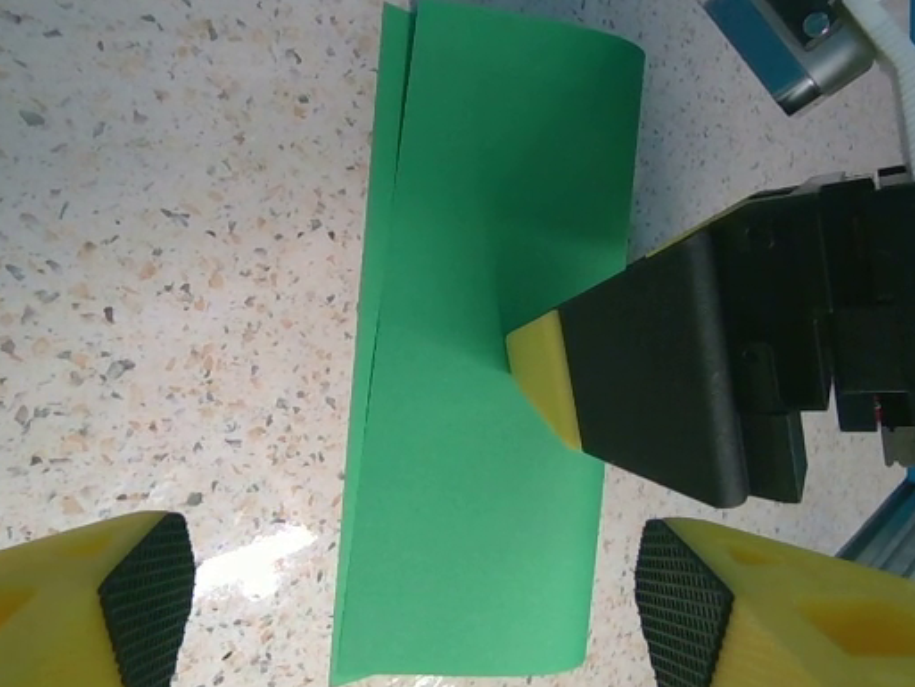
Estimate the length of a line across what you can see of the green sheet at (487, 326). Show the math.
Real span ≈ 19.9 cm
Endpoints: (457, 673), (515, 17)
Span in pixels = √((515 − 457)² + (673 − 17)²) = 659 px
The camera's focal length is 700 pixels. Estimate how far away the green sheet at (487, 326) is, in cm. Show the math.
Distance = focal length × real span / span in pixels = 700 × 19.9 / 659 = 21.1 cm
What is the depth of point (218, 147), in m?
0.163
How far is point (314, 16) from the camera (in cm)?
17.7
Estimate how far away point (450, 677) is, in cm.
22.1
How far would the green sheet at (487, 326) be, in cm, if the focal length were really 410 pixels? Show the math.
Distance = focal length × real span / span in pixels = 410 × 19.9 / 659 = 12.4 cm
